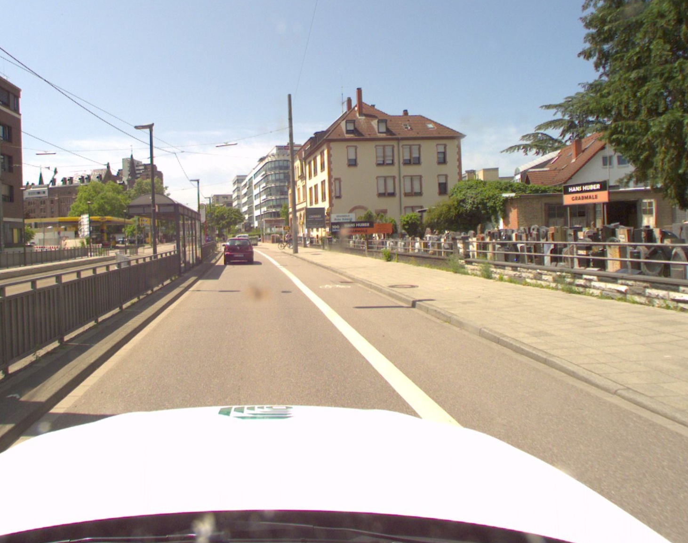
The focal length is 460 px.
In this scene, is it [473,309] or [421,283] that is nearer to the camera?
[473,309]

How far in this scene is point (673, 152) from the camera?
10.6m

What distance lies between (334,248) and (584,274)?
80.8 ft

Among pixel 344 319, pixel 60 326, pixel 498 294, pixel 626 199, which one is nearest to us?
pixel 60 326

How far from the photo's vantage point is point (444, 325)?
8326 millimetres

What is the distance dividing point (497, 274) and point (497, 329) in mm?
6129

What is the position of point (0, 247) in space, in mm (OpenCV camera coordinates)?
(-31673, -1950, 36658)

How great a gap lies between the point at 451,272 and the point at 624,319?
818 centimetres

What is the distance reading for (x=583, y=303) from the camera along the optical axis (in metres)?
9.14

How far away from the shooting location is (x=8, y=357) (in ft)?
13.9

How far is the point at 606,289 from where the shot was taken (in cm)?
962

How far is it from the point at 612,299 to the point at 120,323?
28.8 feet

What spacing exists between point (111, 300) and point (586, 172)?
52.9 meters

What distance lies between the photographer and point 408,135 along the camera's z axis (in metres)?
50.7

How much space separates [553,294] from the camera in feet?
34.5

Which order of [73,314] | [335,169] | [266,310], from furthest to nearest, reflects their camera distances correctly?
[335,169], [266,310], [73,314]

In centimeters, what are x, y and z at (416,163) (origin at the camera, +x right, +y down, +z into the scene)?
(731, -1167, 5151)

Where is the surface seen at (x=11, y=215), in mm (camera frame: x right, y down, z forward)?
(-32111, -5175, 38415)

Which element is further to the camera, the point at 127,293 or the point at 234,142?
the point at 234,142

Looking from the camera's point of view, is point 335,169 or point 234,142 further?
point 335,169

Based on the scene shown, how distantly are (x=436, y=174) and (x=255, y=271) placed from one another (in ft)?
120

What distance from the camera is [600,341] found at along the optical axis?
22.2ft

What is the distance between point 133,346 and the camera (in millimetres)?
6141
